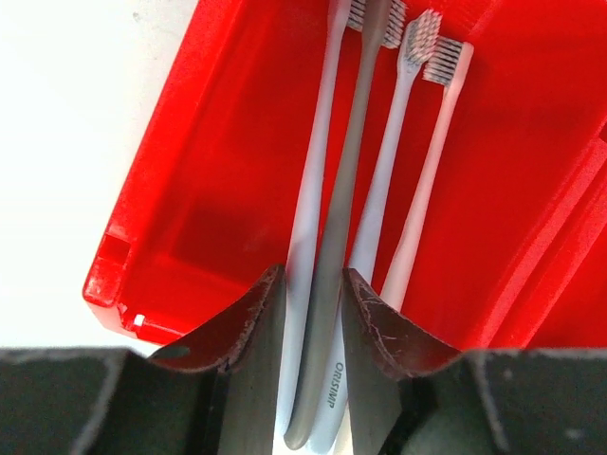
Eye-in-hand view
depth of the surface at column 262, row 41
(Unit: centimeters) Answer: About 16.8 cm.
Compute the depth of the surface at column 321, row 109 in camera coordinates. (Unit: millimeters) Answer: The depth is 152 mm.
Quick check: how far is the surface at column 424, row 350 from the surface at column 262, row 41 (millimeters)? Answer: Around 142 mm, point to point.
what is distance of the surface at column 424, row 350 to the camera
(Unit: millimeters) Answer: Close to 75 mm.
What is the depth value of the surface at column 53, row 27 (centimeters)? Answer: Roughly 16.1 cm from the viewpoint.
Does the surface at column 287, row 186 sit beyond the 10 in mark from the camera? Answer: No.
